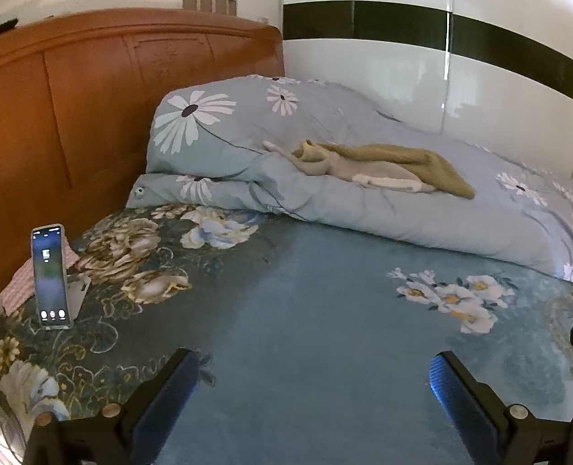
(1) Could you estimate how far the surface at (198, 305) is from the camera?
[A] 194 millimeters [B] 1546 millimeters [C] 388 millimeters [D] 775 millimeters
Solution: C
(2) Could you estimate how far the folded light-blue floral duvet seen at (353, 208) is from the camera?
[A] 1429 millimeters [B] 863 millimeters [C] 2366 millimeters [D] 521 millimeters
Solution: D
(3) Could you estimate how far the blue floral bedspread seen at (308, 313) is from the camera?
[A] 206 millimeters [B] 368 millimeters
Solution: B
(4) Could you estimate how far the surface at (448, 363) is from the camera?
[A] 84 millimeters [B] 32 millimeters [C] 20 millimeters [D] 52 millimeters
Solution: A
(5) Could you estimate how far the surface at (505, 147) is from the camera?
[A] 746 millimeters [B] 1256 millimeters
Solution: B
(6) Could you estimate how far the surface at (338, 86) is from the camera?
[A] 1985 millimeters [B] 1254 millimeters
Solution: B
